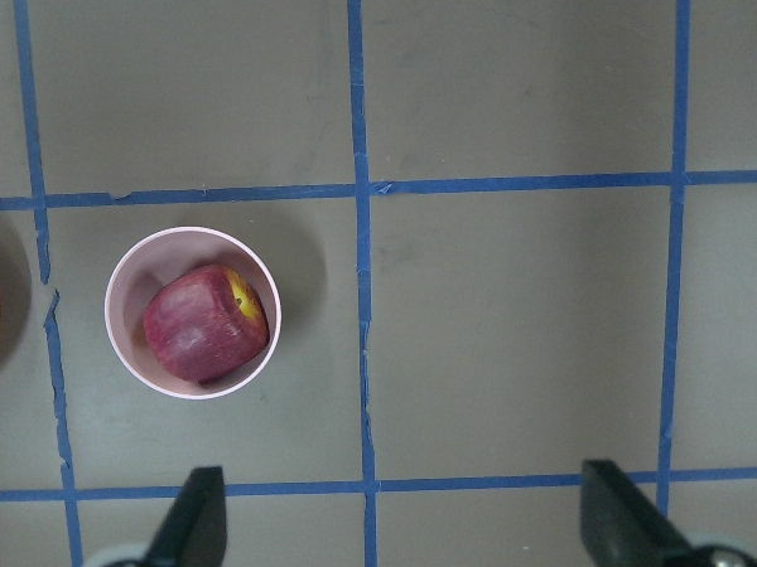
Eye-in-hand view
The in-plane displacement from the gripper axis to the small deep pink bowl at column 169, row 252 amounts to 150 mm left and 40 mm up.
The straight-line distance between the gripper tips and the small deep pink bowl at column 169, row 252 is 312 mm.
